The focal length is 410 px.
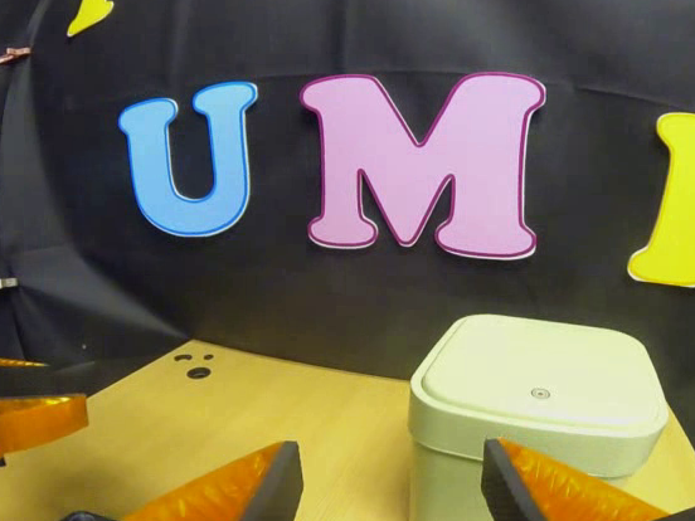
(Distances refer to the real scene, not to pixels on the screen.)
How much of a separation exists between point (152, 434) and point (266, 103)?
66.2cm

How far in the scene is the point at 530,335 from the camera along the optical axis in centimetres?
35.7

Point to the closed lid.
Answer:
(538,384)

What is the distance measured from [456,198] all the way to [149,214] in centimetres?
56.9

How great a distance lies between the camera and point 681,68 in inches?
13.38

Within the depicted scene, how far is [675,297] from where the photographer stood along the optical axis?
1.500ft

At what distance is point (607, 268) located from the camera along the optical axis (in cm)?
49.2

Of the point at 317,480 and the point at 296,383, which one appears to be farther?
the point at 296,383

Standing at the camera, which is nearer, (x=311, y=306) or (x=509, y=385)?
(x=509, y=385)

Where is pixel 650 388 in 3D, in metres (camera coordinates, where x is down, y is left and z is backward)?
(0.111, -0.233, -0.232)

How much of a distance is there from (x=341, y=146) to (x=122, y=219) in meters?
0.511

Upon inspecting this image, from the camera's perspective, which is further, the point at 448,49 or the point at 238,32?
the point at 238,32

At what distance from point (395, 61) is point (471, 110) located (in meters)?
0.134

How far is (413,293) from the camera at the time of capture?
0.629 metres

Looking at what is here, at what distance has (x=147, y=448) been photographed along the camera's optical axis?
0.552 meters

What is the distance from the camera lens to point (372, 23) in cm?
48.7

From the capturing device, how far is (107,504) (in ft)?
1.310

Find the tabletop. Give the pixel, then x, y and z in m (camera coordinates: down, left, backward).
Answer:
[325,442], at (0.330, 0.042, -0.587)

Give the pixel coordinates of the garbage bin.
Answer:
[530, 442]

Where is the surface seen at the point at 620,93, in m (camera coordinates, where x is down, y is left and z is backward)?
(-0.259, -0.349, -0.397)
